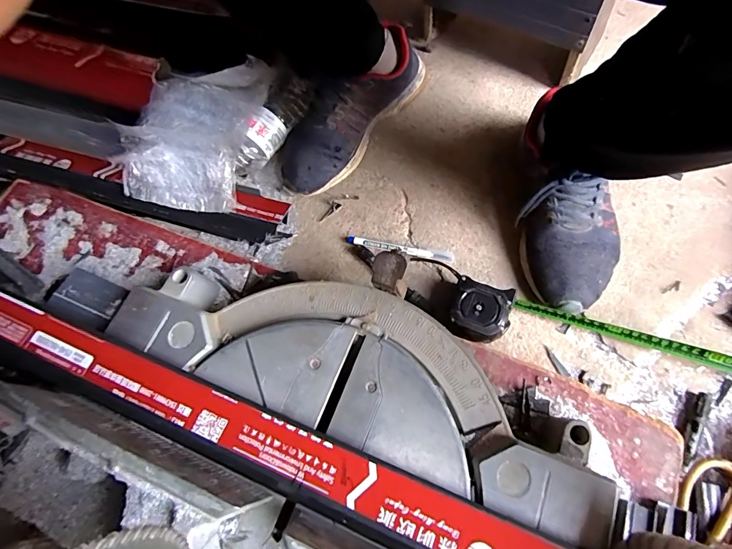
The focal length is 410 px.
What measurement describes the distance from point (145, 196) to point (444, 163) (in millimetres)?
398

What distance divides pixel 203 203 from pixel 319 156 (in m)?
0.160

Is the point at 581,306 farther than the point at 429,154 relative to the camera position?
No

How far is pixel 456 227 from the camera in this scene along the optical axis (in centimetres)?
53.2

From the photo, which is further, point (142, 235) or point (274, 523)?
point (142, 235)

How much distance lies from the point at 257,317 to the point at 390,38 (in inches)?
16.11

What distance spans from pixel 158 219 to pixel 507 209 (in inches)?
19.21

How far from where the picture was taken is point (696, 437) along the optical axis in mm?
398

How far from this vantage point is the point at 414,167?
56.8 centimetres

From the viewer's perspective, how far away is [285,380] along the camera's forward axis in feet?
1.262

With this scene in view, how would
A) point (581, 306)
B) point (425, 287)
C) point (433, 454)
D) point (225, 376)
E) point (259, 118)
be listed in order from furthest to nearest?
point (259, 118) → point (425, 287) → point (581, 306) → point (225, 376) → point (433, 454)

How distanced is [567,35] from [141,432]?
0.660 m

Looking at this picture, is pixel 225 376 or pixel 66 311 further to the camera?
pixel 66 311

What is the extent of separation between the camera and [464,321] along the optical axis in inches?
17.41

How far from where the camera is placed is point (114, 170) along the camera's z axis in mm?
578

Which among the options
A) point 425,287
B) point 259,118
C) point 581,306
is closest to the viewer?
point 581,306

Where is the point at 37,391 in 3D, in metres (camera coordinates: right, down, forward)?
(-0.262, 0.092, 0.357)

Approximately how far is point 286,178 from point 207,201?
0.345 ft

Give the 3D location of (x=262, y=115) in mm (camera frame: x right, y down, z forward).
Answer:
(-141, -223, 563)

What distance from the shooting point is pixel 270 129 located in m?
0.569

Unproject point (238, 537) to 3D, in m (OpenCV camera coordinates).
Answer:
(-0.099, 0.206, 0.346)

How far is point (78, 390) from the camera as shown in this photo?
0.393 m

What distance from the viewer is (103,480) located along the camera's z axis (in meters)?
0.444
